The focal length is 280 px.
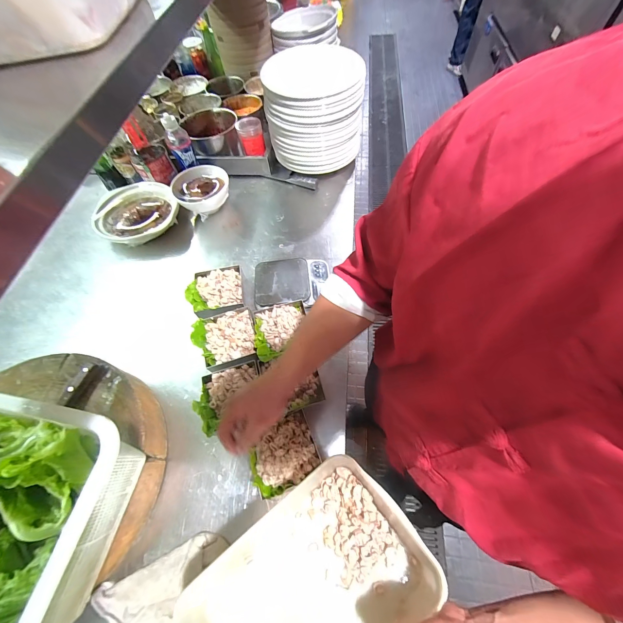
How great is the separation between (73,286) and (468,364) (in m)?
1.026

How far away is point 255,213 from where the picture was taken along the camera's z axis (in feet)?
3.014

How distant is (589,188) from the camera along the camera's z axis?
0.516 feet

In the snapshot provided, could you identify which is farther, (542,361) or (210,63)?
(210,63)

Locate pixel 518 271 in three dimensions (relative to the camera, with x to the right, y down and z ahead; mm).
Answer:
(140, -27, 192)

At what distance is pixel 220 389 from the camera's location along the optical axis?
579mm

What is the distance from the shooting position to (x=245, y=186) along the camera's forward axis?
1012mm

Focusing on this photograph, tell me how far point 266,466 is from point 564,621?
400mm

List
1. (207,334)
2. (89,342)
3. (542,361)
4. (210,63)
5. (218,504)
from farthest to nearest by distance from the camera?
(210,63), (89,342), (207,334), (218,504), (542,361)

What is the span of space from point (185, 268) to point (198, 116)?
1.961 ft

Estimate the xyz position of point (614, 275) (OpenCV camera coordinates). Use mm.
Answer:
(163, -20, 153)

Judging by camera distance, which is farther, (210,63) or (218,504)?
(210,63)

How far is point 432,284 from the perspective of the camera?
0.844ft

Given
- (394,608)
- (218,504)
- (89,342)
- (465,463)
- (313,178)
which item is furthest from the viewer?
(313,178)

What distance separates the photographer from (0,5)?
24.4cm

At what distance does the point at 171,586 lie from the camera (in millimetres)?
460

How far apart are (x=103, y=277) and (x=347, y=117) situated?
0.858 meters

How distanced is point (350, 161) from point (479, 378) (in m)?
0.912

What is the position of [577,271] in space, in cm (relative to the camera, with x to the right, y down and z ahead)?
(15.5, -2.3, 16.5)

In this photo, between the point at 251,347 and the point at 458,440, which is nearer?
the point at 458,440

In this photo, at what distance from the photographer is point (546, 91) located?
6.81 inches

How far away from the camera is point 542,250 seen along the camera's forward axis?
178 millimetres

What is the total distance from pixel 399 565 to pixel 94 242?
1.128 m
